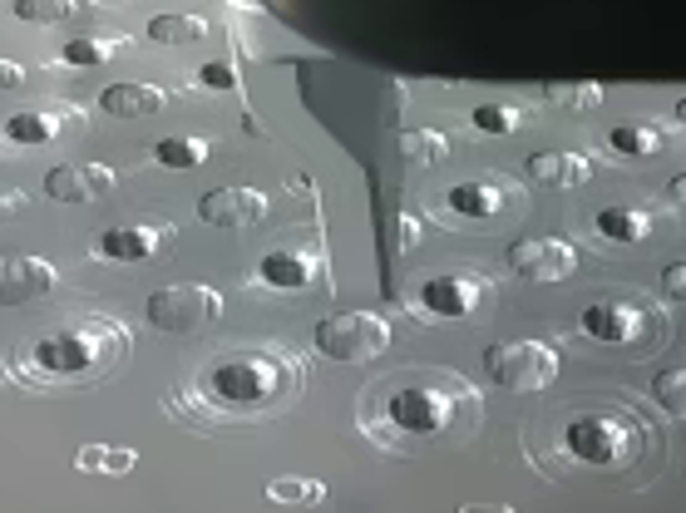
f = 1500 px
Give me the range from the camera to the spot at pixel [604, 377]. Measure in mm.
Answer: 173 mm
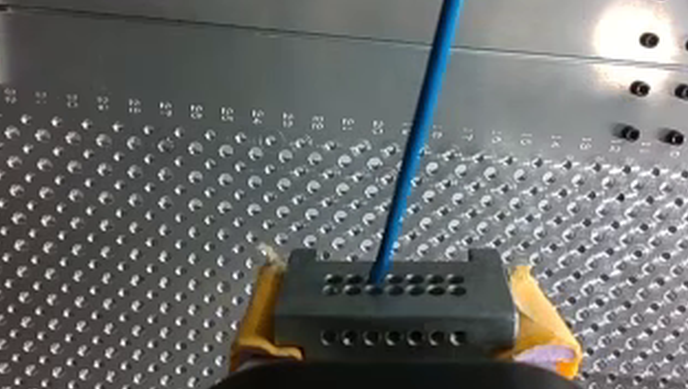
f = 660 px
Give me the range from the camera to the spot at pixel [387, 36]. Measure in mm.
Answer: 422 mm
